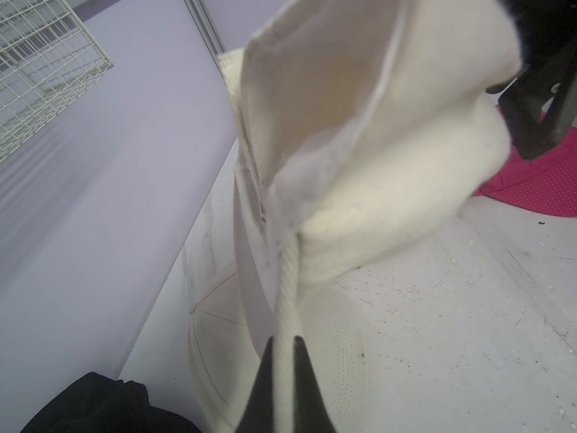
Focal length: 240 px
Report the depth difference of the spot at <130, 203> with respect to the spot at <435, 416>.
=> 19.9 centimetres
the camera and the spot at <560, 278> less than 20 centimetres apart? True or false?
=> false
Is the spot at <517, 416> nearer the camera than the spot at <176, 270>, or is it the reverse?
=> the spot at <517, 416>
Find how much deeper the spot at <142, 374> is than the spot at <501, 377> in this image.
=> 13.4 centimetres
